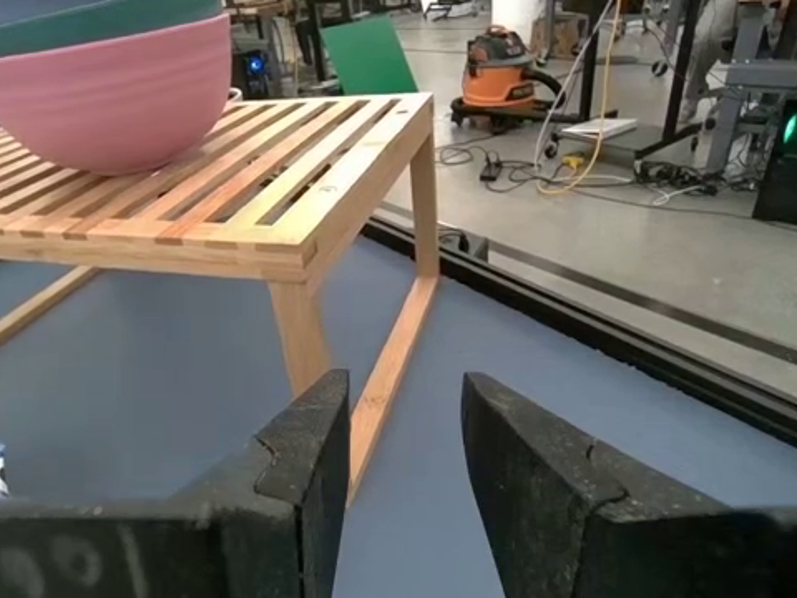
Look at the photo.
The distance from the red bowl at (108, 105) to the green bowl at (12, 44) is 2.0 inches.
At its longest, the red bowl at (108, 105) measures roughly 4.9 inches.
The green bowl at (12, 44) appears at a camera distance of 10.1 inches.
